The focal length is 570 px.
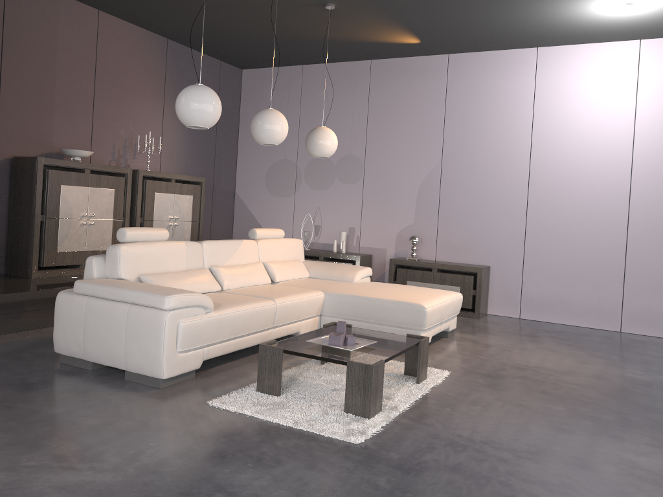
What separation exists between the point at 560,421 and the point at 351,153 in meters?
4.79

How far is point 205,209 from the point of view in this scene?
7648 mm

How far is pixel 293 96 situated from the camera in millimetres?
7757

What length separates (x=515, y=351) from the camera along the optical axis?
15.4 feet

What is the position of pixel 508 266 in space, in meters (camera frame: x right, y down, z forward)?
(1.98, 0.52, 6.41)

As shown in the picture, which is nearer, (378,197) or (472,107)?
(472,107)

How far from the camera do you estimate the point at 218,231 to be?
792 cm

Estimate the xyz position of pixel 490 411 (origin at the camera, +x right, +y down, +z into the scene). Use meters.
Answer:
(0.88, 1.06, 3.17)

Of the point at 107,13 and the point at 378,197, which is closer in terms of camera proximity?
the point at 107,13

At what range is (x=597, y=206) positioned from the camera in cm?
600

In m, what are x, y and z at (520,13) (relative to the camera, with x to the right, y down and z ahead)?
(1.75, -1.92, 5.32)

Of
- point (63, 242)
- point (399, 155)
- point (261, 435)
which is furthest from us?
point (399, 155)

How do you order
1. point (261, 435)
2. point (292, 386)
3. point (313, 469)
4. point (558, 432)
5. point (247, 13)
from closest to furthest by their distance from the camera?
point (313, 469) → point (261, 435) → point (558, 432) → point (292, 386) → point (247, 13)

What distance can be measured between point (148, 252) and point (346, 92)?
13.8 feet

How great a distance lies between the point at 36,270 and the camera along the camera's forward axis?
508 centimetres

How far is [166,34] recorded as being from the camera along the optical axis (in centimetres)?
669

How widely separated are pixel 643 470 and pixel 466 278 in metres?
3.73

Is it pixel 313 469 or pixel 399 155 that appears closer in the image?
pixel 313 469

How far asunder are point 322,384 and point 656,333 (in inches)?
159

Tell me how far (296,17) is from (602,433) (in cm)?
462

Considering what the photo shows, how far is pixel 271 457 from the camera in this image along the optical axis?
2.41 metres

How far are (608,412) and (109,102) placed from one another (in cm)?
544

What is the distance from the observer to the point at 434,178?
683 cm
